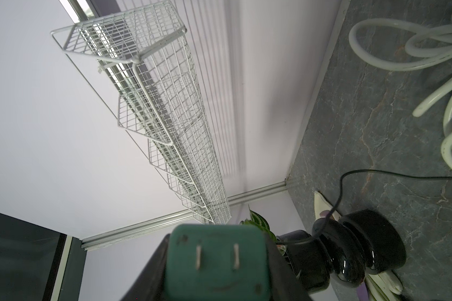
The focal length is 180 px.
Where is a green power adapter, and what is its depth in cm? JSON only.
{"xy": [217, 269], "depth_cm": 6.7}
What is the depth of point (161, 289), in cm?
6.8
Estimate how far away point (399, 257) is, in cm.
29.1
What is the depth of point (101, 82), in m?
0.320
